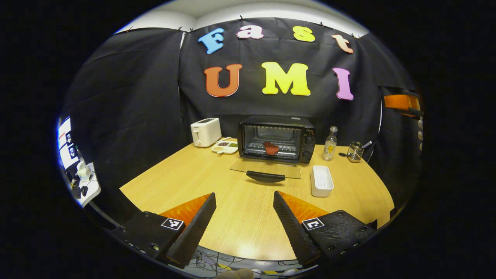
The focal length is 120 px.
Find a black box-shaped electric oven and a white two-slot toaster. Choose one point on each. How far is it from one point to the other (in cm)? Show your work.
Black box-shaped electric oven: at (276, 137), depth: about 72.1 cm
White two-slot toaster: at (205, 131), depth: about 69.1 cm
Difference in the image plane: about 41.6 cm
Depth difference = 72.1 - 69.1 = 3.0 cm
Straight-line distance = sqrt(difference in the image plane^2 + depth difference^2) = sqrt(41.6^2 + 3.0^2) = 41.7 cm
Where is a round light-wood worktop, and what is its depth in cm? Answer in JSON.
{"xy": [217, 182], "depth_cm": 43.6}
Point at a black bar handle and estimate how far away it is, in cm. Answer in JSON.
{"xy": [266, 176], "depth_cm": 41.3}
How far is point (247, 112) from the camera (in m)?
0.86
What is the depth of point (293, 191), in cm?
36.8
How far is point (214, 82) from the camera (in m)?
0.83
